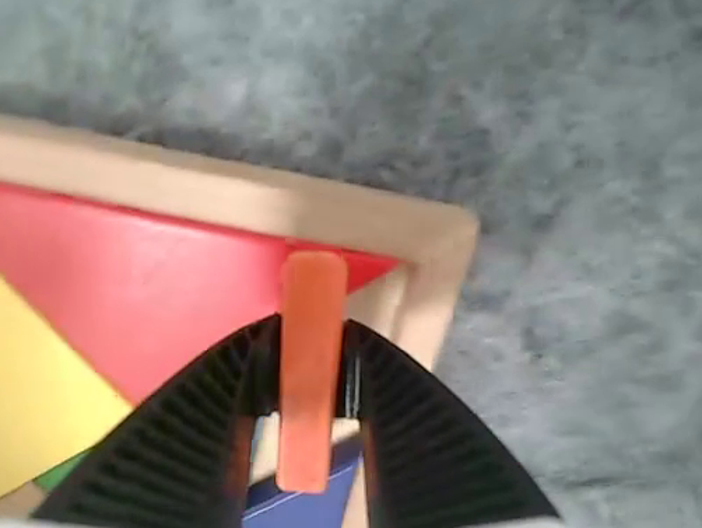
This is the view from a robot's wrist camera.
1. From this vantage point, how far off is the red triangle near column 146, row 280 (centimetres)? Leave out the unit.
12.8
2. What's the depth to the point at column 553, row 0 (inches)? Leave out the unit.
4.4
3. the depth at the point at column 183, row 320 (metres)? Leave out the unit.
0.132
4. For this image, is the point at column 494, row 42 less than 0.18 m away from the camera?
yes
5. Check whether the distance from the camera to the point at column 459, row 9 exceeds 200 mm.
no
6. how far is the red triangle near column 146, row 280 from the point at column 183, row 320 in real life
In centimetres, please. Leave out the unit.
1.1
